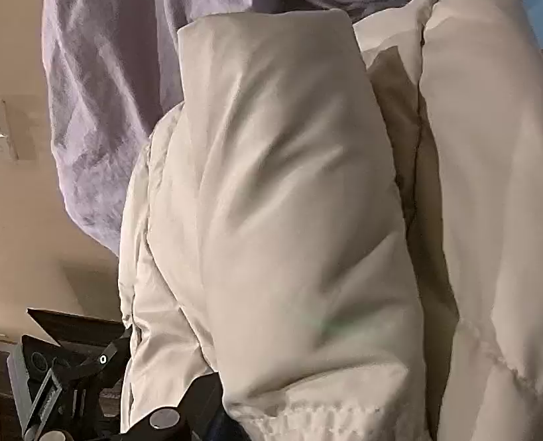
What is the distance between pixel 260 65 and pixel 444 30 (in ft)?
0.155

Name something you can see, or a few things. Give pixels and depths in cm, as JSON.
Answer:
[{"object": "jacket", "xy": [331, 236], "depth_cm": 7.8}]

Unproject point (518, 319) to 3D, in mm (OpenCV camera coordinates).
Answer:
(45, 18, 64)

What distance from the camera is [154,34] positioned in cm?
33.1

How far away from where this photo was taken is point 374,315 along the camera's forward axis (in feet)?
0.244

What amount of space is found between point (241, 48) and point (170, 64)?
290mm

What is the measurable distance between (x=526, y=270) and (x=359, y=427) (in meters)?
0.043

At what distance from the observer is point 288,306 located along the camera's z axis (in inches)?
3.06

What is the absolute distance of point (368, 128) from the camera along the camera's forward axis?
87 mm

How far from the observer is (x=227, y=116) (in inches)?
3.44

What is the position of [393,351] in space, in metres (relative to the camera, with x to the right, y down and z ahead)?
(0.022, 0.024, 0.071)

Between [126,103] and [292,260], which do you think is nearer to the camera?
[292,260]

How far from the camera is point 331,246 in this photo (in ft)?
0.255

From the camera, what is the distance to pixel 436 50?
8.9cm

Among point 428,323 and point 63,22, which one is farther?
point 63,22

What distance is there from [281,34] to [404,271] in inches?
2.32

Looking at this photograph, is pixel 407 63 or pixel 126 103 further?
pixel 126 103

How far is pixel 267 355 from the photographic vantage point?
0.259ft
